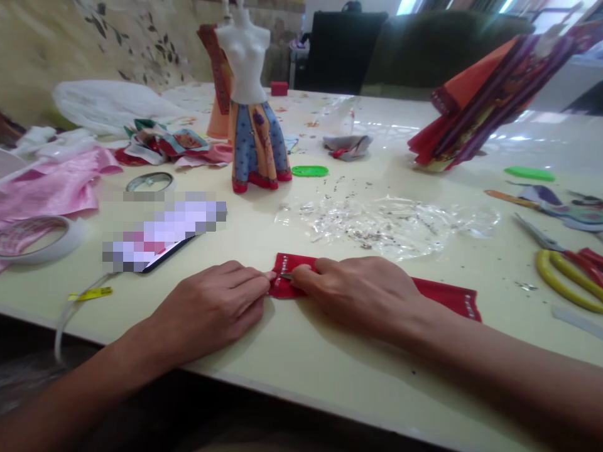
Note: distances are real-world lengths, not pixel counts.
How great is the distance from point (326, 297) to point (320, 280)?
0.019m

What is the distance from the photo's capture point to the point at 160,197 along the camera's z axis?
0.339m

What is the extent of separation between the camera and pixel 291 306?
0.224 m

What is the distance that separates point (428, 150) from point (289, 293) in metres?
0.461

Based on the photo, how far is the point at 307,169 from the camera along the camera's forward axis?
1.400 feet

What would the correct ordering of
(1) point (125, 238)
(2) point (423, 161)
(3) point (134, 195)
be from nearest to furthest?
(1) point (125, 238)
(3) point (134, 195)
(2) point (423, 161)

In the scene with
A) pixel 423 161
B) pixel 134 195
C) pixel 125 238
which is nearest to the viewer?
pixel 125 238

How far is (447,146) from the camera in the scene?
16.56 inches

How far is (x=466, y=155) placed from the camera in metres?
0.426

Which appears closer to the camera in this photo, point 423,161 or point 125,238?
point 125,238

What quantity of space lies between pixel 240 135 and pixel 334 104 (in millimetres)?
700

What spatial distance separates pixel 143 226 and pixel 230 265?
16.1 centimetres

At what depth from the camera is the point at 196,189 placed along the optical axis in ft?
1.164

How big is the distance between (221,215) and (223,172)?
6.60 inches

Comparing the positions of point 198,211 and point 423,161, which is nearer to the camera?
point 198,211

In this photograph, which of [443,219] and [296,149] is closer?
[443,219]

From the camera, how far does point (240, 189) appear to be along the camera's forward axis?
13.40 inches

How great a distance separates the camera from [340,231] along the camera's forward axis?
30.7 cm

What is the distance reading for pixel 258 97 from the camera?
25.1cm

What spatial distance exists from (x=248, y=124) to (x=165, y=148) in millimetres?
254

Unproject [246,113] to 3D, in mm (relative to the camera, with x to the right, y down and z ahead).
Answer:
(-75, -197, 256)

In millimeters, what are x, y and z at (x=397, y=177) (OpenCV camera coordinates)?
(198, -134, 445)

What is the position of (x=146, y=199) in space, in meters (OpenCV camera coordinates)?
(-0.285, -0.066, 0.328)
